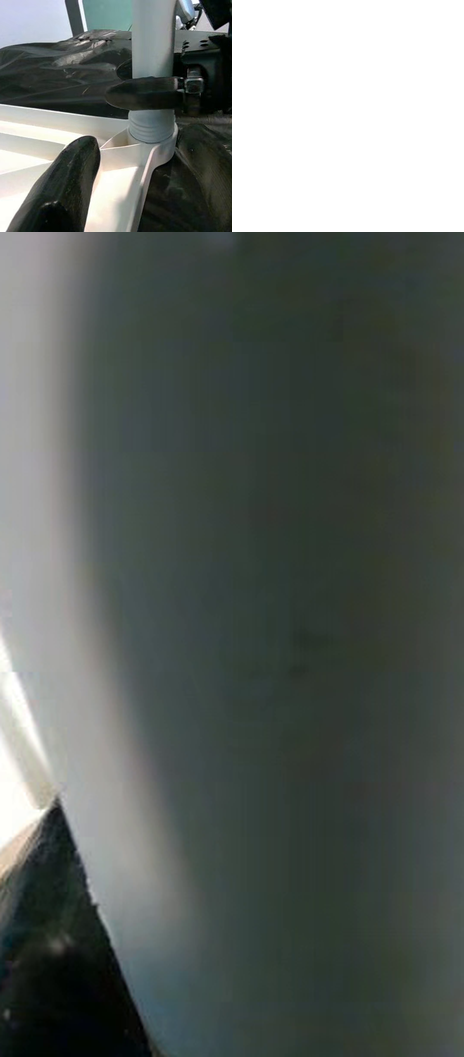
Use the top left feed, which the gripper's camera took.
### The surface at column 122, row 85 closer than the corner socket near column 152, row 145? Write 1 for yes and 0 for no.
1

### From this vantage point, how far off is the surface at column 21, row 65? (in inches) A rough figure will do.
I'd estimate 16 inches.

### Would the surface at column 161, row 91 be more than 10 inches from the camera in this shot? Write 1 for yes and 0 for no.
0

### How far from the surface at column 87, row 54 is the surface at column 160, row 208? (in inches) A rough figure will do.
About 15 inches, straight-line.

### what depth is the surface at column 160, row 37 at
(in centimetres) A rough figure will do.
The depth is 15 centimetres.

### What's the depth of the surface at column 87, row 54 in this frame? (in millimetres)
Close to 454 millimetres.

